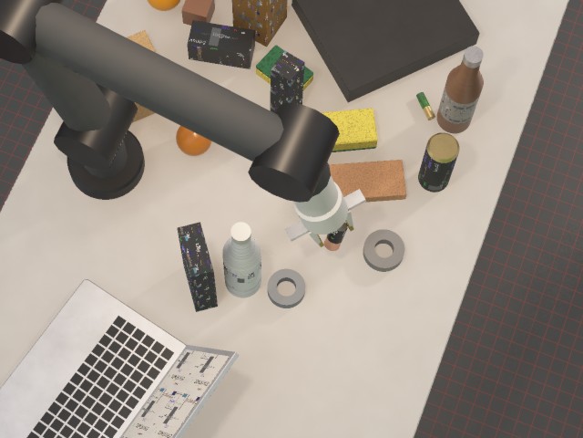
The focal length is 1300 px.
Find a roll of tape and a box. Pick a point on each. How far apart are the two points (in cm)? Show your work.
Roll of tape: pixel (388, 240), depth ≈ 215.9 cm
Box: pixel (221, 44), depth ≈ 224.3 cm
Gap in the image plane ≈ 43.8 cm
Depth gap = 224.3 − 215.9 = 8.4 cm
Total distance = √(gap in the image plane² + depth gap²) = √(43.8² + 8.4²) = 44.6 cm
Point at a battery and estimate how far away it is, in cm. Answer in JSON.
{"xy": [335, 238], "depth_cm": 207.0}
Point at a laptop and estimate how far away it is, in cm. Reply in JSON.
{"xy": [107, 376], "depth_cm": 207.3}
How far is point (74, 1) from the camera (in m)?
3.135
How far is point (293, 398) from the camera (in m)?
2.080
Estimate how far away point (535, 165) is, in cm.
300.5
